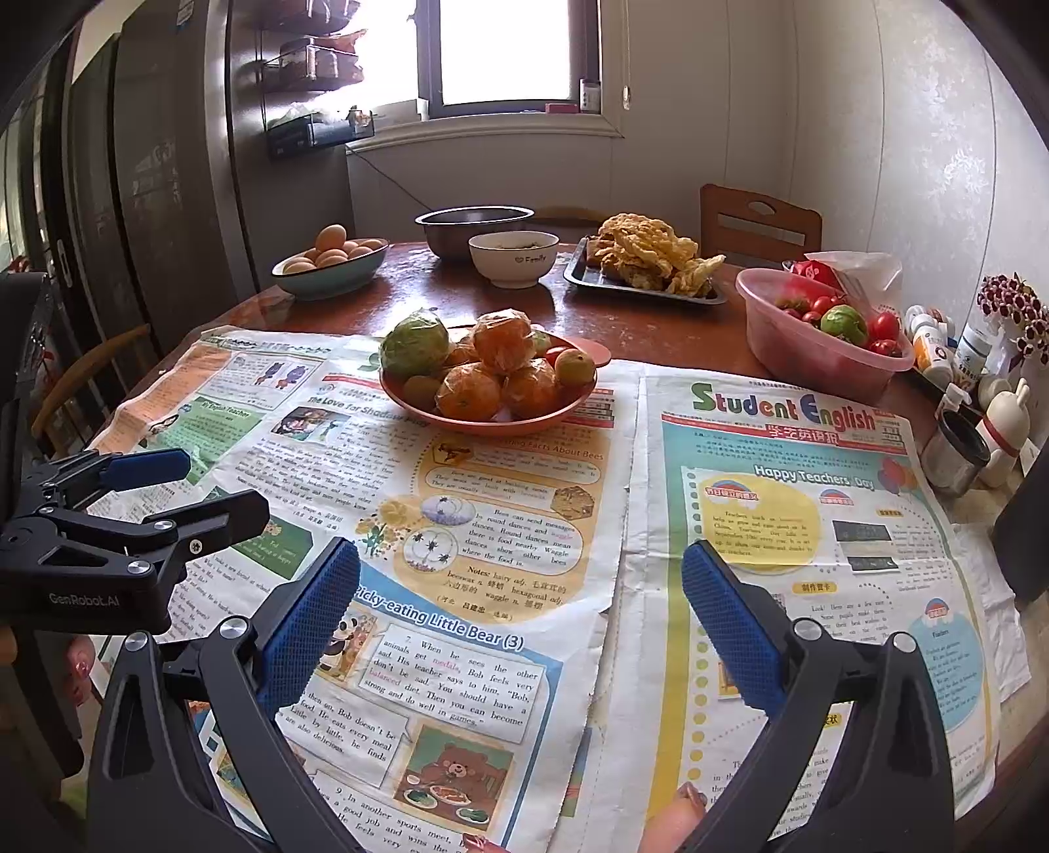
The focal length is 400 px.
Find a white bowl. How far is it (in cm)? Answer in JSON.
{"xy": [515, 260], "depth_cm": 43.5}
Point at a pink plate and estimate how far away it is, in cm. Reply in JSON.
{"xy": [582, 394], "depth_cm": 25.4}
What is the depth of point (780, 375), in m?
0.311
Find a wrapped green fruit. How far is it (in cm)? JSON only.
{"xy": [415, 345], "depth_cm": 25.8}
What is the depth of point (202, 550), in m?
0.098
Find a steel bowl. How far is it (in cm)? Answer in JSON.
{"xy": [476, 227], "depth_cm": 50.8}
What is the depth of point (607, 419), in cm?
27.3
